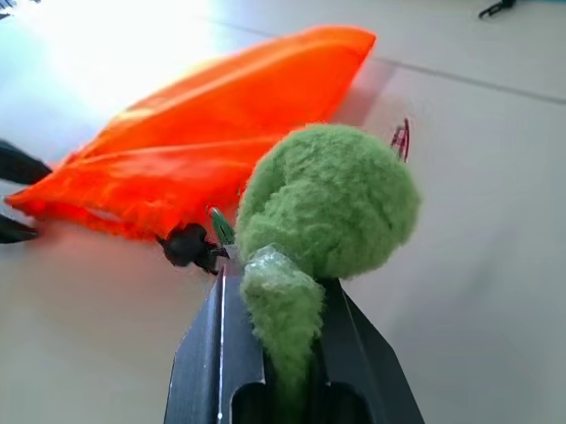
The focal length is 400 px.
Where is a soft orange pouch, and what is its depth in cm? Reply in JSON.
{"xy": [177, 157], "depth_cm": 22.3}
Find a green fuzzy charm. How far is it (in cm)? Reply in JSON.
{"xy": [329, 203], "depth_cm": 7.5}
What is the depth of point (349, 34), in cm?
26.4
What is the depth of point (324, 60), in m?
0.252
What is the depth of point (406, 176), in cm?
8.0
